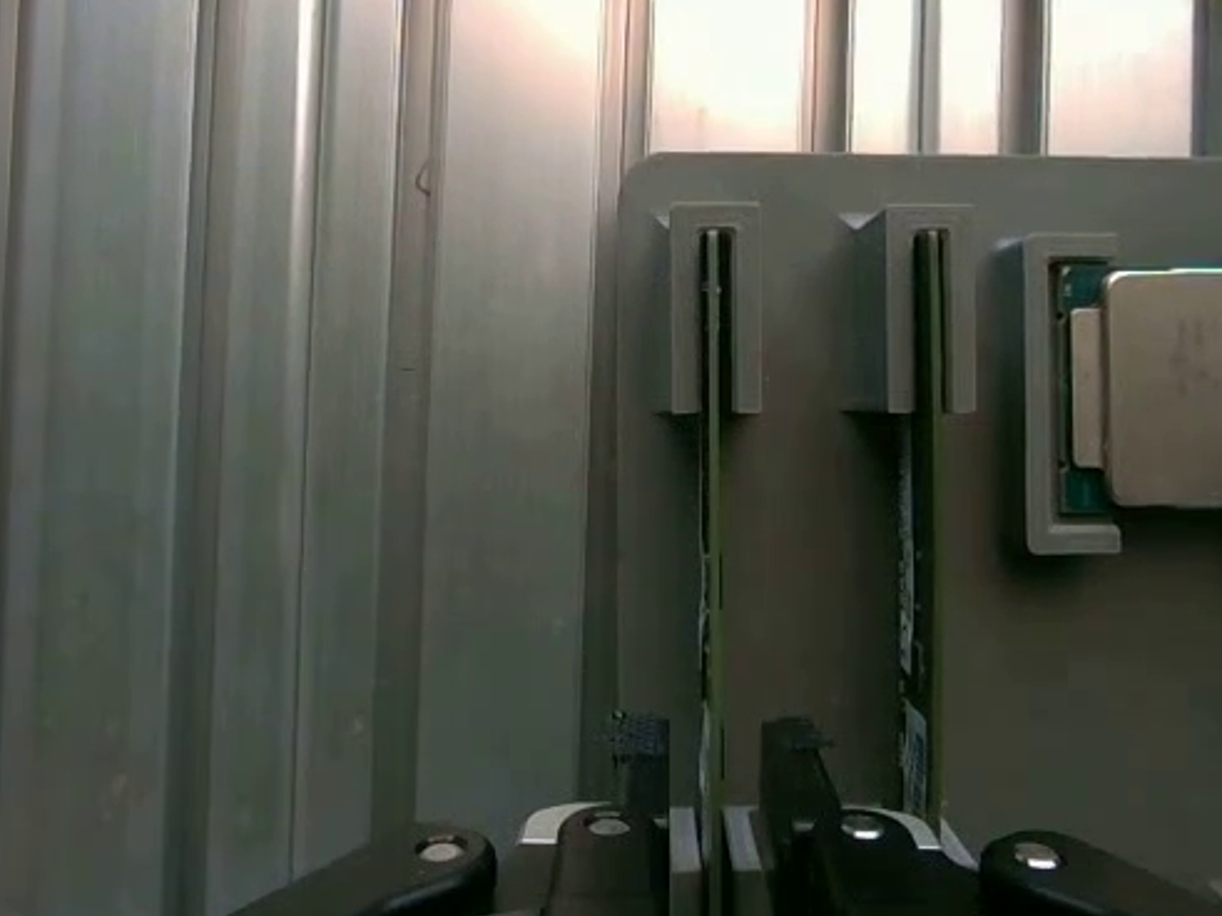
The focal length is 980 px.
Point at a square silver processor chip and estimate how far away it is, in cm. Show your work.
Location: (1208, 352)
Endpoints: (1204, 269), (1210, 505)
Size in pixels = √((1210 - 1204)² + (505 - 269)²) = 236 px
Actual size ≈ 4.2 cm
Depth = focal length × actual size / size in pixels = 980 × 4.2 / 236 = 17.4 cm
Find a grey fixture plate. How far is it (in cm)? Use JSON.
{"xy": [1198, 700], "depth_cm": 18.8}
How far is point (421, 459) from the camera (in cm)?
19.0
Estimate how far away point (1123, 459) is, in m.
0.17
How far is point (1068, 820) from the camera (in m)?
0.19
